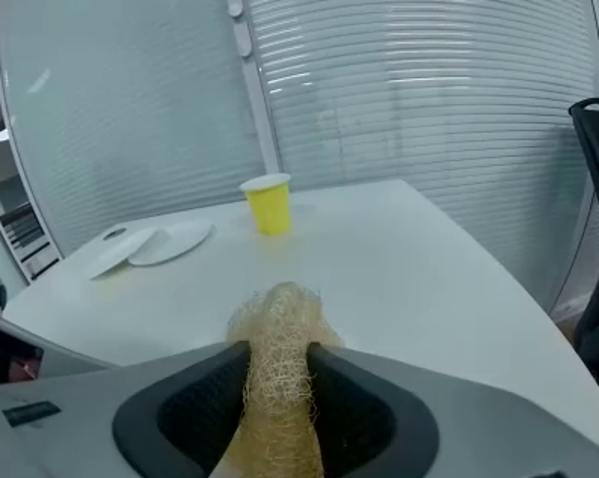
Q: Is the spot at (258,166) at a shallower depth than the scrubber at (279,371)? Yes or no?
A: no
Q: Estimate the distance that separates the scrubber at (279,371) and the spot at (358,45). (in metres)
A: approx. 0.556 metres
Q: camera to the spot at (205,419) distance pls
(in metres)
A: approx. 0.065 metres
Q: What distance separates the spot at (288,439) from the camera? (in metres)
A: approx. 0.085 metres
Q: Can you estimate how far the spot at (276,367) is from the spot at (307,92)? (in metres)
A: approx. 0.505 metres
